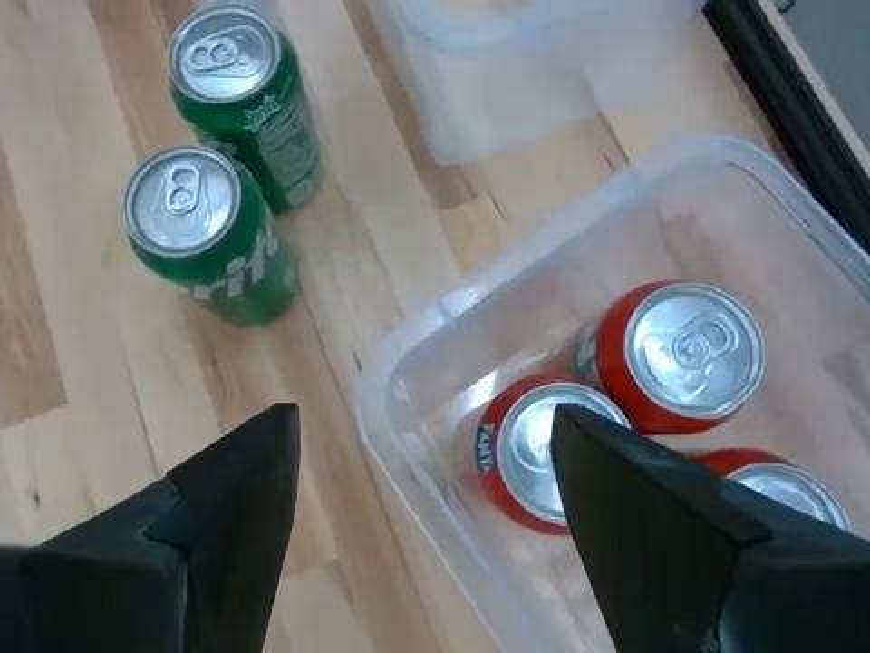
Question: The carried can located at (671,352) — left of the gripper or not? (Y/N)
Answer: N.

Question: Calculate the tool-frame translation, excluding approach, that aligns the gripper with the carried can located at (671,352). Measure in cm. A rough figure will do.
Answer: Right 11 cm, then down 3 cm.

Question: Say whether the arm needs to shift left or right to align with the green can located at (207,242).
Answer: Left.

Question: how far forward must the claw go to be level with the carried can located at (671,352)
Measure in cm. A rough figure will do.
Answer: 12 cm.

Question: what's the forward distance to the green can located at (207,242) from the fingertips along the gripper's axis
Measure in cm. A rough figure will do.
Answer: 16 cm.

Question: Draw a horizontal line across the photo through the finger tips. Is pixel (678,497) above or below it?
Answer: Below.

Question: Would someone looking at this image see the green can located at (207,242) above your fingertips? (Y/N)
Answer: Y.

